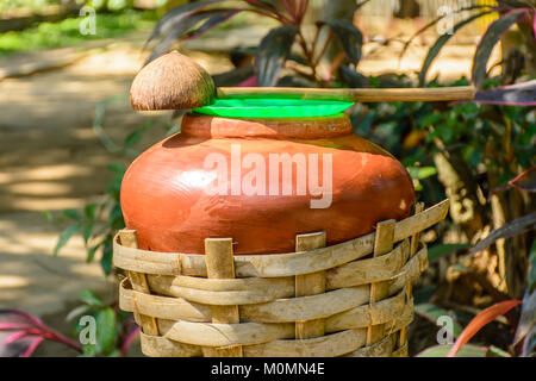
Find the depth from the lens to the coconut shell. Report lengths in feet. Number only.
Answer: 4.6
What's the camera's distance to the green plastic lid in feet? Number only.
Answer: 4.7
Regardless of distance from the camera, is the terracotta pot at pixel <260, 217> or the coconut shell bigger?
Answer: terracotta pot
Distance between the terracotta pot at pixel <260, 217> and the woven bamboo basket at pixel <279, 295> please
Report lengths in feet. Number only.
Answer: 0.3
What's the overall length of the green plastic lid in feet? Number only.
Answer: 0.7
